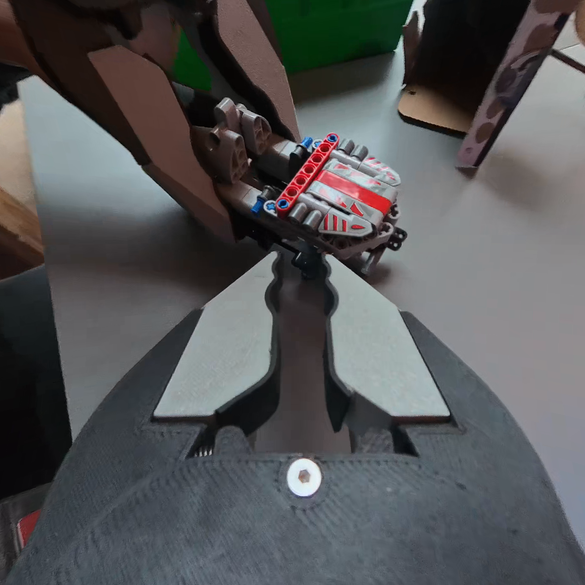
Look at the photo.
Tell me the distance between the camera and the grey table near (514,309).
The camera is 18 cm from the grey table near (514,309).
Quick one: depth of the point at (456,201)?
23 cm, roughly.
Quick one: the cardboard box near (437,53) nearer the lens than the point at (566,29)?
Yes.
